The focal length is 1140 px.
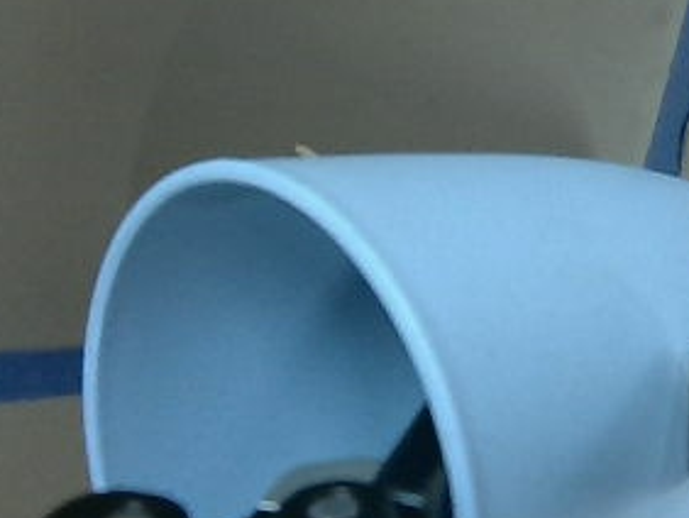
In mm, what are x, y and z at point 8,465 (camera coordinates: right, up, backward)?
(-58, -35, -215)

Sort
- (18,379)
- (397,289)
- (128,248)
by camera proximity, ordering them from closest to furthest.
(397,289) < (128,248) < (18,379)

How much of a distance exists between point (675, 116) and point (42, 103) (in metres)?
0.120

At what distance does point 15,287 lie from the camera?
0.653 ft

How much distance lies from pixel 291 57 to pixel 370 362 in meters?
0.060

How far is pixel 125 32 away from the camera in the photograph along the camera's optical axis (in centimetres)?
18.4

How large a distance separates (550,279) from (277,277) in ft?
0.197

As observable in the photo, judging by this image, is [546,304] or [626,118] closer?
[546,304]

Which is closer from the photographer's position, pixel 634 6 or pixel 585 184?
pixel 585 184

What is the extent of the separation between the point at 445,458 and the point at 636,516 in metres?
0.047

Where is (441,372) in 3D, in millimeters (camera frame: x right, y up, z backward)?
(11, -13, -137)

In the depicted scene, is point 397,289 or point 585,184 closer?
point 397,289

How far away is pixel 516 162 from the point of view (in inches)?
7.45

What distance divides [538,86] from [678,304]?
0.058 m

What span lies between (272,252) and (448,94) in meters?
0.043

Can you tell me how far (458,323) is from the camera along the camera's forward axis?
142 millimetres

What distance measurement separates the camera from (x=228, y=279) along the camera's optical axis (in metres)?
0.196

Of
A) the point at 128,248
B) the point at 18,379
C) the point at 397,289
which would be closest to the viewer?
the point at 397,289

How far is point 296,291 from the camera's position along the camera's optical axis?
0.676 feet

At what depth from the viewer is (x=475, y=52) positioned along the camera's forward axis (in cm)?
20.4

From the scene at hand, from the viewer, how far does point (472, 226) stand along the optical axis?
159mm

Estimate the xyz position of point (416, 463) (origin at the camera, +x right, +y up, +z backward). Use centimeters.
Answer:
(0.8, -2.3, -13.3)

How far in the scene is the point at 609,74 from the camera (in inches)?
8.48
